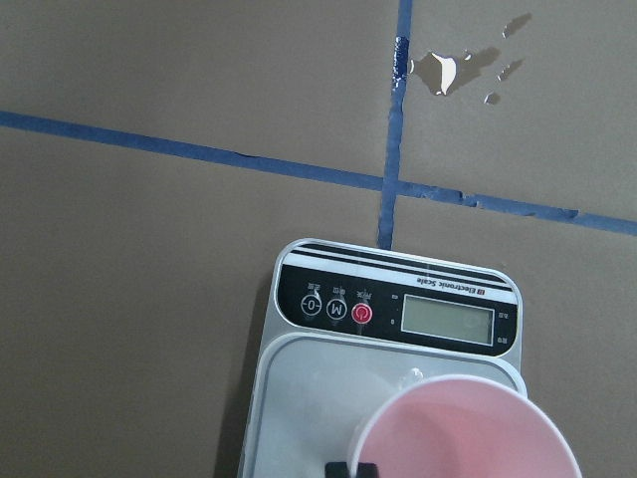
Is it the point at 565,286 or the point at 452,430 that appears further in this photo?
the point at 565,286

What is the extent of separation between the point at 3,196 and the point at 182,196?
0.105 metres

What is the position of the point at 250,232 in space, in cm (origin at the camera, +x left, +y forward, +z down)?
(4.3, 28.8, -0.6)

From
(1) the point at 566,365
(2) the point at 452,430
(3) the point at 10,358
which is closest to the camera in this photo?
(2) the point at 452,430

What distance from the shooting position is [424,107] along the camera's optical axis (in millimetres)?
322

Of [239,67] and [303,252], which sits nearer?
[303,252]

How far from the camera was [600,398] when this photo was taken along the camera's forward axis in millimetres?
290

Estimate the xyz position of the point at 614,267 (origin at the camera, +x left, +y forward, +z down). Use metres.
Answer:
(-0.199, 0.311, 0.017)

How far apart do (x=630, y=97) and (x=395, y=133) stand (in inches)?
7.35

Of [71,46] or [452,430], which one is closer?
[452,430]

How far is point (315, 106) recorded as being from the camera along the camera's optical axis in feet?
1.026

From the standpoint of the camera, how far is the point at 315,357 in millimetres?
241

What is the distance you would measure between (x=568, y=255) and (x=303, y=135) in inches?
7.65

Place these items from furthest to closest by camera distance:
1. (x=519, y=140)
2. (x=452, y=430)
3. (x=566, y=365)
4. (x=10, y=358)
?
(x=519, y=140), (x=566, y=365), (x=10, y=358), (x=452, y=430)

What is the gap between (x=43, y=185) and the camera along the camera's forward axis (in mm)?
281

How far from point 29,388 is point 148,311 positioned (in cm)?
7.4

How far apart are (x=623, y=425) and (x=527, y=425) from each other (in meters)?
0.137

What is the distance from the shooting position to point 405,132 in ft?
1.036

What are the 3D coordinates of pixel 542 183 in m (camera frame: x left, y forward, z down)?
(-0.154, 0.319, -0.040)

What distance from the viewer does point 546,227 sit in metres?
0.312

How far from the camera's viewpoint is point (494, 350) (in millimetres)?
267

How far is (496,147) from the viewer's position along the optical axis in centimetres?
32.1

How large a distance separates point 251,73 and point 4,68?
15.7cm
